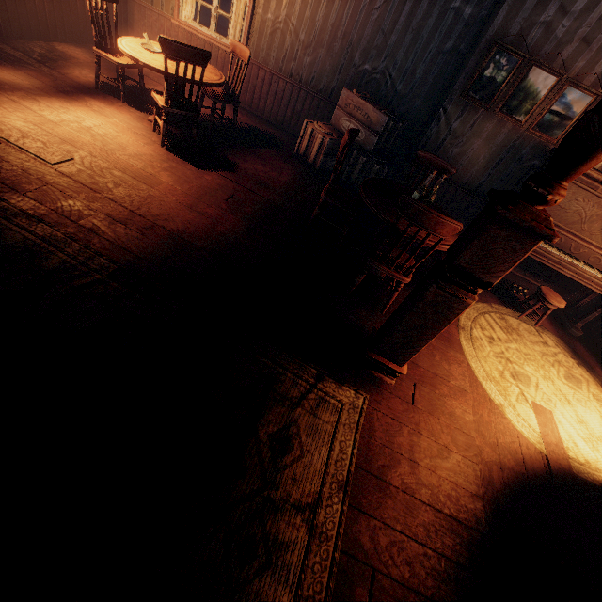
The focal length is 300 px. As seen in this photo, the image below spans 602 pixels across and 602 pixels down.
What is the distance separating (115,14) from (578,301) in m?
8.25

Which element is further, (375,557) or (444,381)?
(444,381)

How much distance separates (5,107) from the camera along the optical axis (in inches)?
136

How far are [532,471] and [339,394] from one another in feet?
6.12

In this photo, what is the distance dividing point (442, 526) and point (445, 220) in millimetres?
2262

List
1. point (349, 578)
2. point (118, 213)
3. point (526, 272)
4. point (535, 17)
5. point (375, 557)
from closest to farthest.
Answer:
point (349, 578) < point (375, 557) < point (118, 213) < point (535, 17) < point (526, 272)

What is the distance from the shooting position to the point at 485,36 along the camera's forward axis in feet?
12.8

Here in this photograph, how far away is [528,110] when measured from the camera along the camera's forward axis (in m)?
4.14

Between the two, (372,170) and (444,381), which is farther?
(372,170)

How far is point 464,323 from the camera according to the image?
3.79m

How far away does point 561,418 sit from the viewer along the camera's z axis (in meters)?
3.21

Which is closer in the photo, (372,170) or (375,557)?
(375,557)

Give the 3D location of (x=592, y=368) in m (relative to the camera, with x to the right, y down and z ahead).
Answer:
(4.03, 0.93, 4.17)

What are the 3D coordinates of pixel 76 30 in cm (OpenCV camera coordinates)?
(-409, -493, 549)

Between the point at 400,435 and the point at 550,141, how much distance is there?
4712 mm

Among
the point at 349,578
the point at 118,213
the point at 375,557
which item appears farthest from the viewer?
the point at 118,213

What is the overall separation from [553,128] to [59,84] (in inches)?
275

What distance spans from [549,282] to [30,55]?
8834 millimetres

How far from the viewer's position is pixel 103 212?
2.89 meters

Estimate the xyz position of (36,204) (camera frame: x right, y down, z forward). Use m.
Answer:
(-2.34, -0.85, 2.66)

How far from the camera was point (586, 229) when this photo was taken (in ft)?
14.0

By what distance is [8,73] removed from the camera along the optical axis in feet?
13.1

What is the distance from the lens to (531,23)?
370 cm
